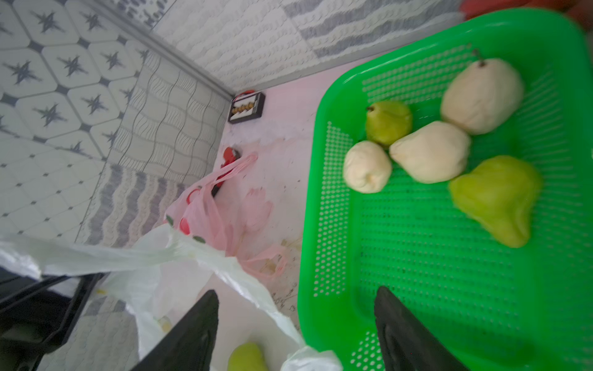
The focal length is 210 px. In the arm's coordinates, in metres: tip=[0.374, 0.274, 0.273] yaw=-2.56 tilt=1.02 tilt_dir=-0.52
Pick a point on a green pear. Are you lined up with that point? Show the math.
Green pear: at (247, 357)
Going straight down, the gripper lands at: (405, 284)
Error right in the picture ~ -0.272 m
Error up in the picture ~ -0.117 m
Picture right, in the arm's axes = (cos(yaw), sin(yaw)) = (cos(-2.56), sin(-2.56)) = (-0.836, -0.549)
Picture up, in the arm's axes = (-sin(yaw), cos(yaw)) = (0.549, -0.836)
Move = error right * picture right + error up * picture up = -0.272 * (-0.836, -0.549) + (-0.117) * (0.549, -0.836) = (0.163, 0.247) m
Target = tip + move = (0.374, 0.274) + (0.163, 0.247) = (0.537, 0.521) m
Distance to move = sqrt(0.163**2 + 0.247**2) = 0.296 m
Lined up (within 0.02 m)? 0.296 >= 0.02, so no
